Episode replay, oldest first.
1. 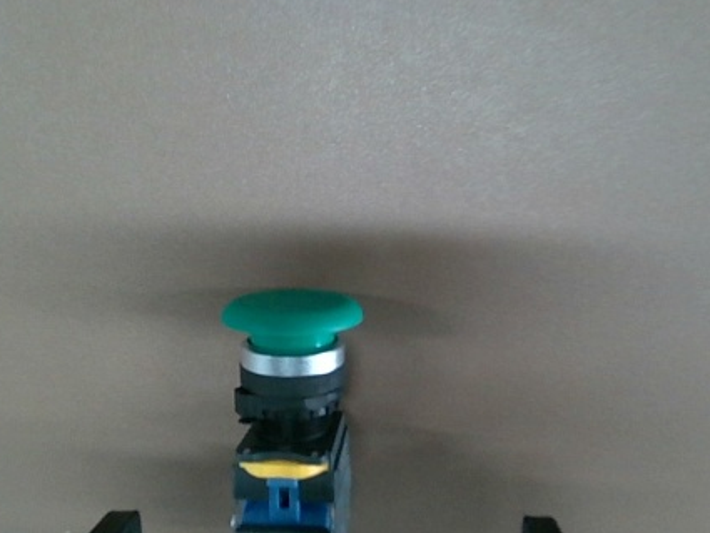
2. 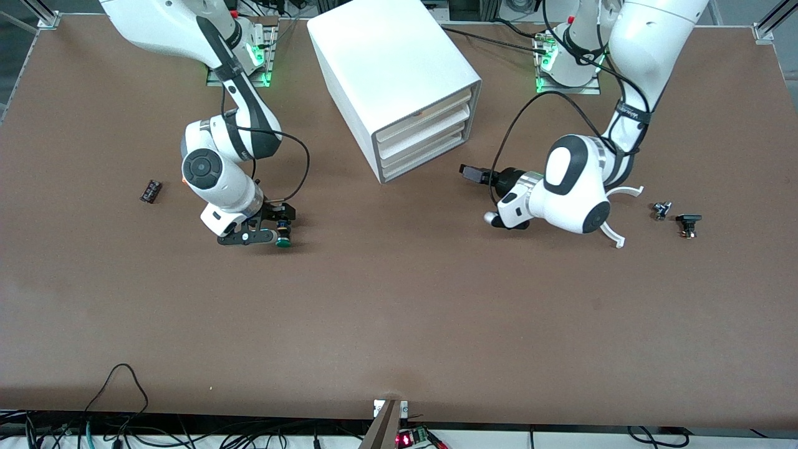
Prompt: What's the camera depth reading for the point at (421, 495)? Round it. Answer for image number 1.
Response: Estimated at 21 cm.

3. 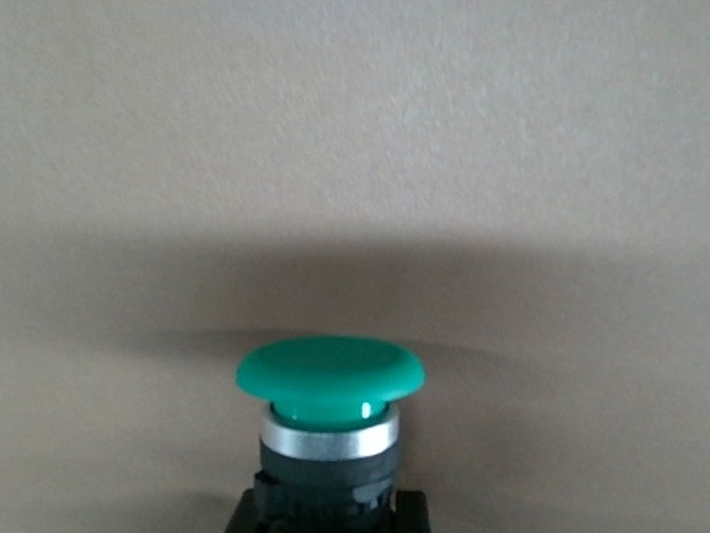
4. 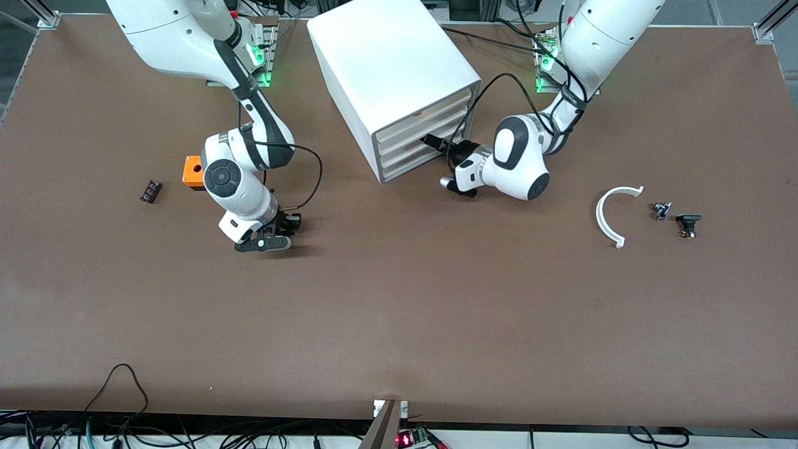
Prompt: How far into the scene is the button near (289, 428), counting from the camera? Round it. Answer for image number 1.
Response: Depth: 18 cm.

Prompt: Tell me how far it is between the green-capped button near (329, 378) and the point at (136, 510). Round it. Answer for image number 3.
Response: Just about 7 cm.

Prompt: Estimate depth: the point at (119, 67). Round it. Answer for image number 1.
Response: Maybe 20 cm.

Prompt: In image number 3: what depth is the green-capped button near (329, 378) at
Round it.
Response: It's 14 cm away.

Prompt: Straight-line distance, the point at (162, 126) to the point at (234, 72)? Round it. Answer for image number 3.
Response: 2 cm or so.

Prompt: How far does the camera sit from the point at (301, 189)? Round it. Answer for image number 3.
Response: 16 cm or so.

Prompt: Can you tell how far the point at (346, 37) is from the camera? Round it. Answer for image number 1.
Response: Its depth is about 19 cm.

